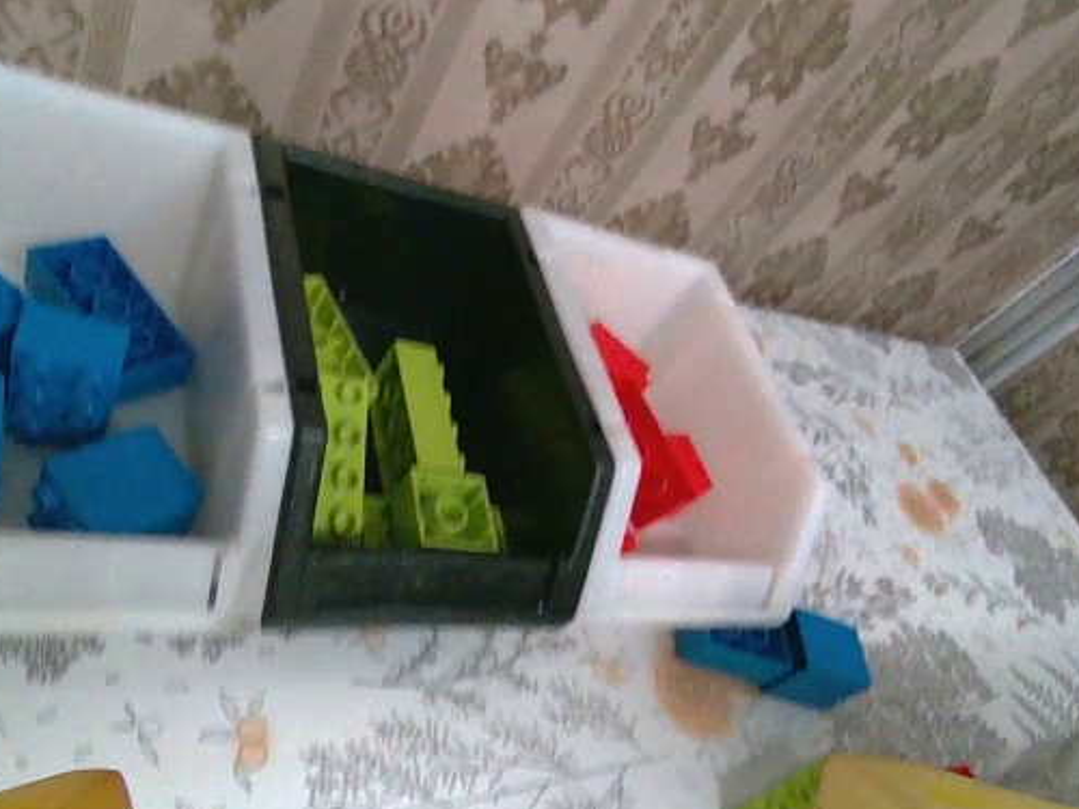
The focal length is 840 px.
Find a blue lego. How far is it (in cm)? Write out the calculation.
Location: (775, 652)
Endpoints: (762, 692), (783, 622)
Span in the image = √((783 - 762)² + (692 - 622)²) = 73 px
Real span ≈ 3.4 cm
Depth = focal length × real span / span in the image = 840 × 3.4 / 73 = 39.1 cm
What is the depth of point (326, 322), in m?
0.36
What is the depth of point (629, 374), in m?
0.42
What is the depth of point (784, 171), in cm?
52.2
